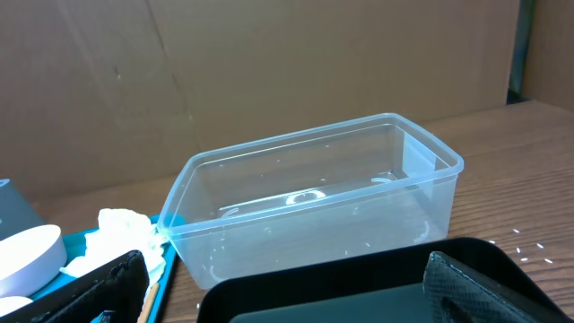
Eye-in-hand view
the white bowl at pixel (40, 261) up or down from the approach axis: down
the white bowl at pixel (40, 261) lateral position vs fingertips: left by 306 millimeters
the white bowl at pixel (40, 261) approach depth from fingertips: 201 millimeters
